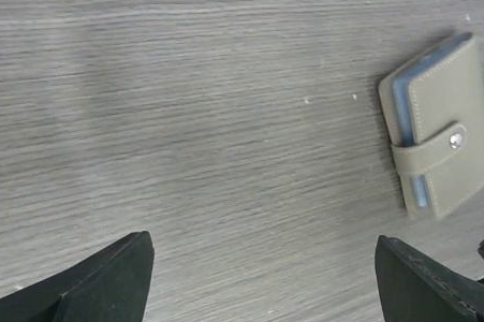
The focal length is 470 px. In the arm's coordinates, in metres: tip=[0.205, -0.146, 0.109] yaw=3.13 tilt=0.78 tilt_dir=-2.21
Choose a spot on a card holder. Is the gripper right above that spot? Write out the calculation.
Card holder: at (429, 92)
Spot straight below the gripper: (165, 175)
Offset right in the picture ≈ 0.159 m
Offset up in the picture ≈ 0.036 m
Picture right, in the arm's axes = (cos(yaw), sin(yaw)) = (cos(3.13), sin(3.13)) = (-1.000, 0.012)
Picture up, in the arm's axes = (-sin(yaw), cos(yaw)) = (-0.012, -1.000)
Move = offset right × picture right + offset up × picture up = 0.159 × (-1.000, 0.012) + 0.036 × (-0.012, -1.000) = (-0.159, -0.034) m
Target = tip + move = (0.205, -0.146) + (-0.159, -0.034) = (0.046, -0.180) m
Distance to move = √((-0.159)² + (-0.034)²) = 0.163 m
Lined up (within 0.02 m)? 0.163 ≥ 0.02, so no
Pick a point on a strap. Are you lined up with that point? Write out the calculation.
Strap: at (416, 159)
Spot straight below the gripper: (165, 175)
Offset right in the picture ≈ 0.153 m
Offset up in the picture ≈ -0.004 m
Picture right, in the arm's axes = (cos(yaw), sin(yaw)) = (cos(3.13), sin(3.13)) = (-1.000, 0.012)
Picture up, in the arm's axes = (-sin(yaw), cos(yaw)) = (-0.012, -1.000)
Move = offset right × picture right + offset up × picture up = 0.153 × (-1.000, 0.012) + (-0.004) × (-0.012, -1.000) = (-0.153, 0.006) m
Target = tip + move = (0.205, -0.146) + (-0.153, 0.006) = (0.052, -0.140) m
Distance to move = √((-0.153)² + 0.006²) = 0.153 m
Lined up (within 0.02 m)? 0.153 ≥ 0.02, so no
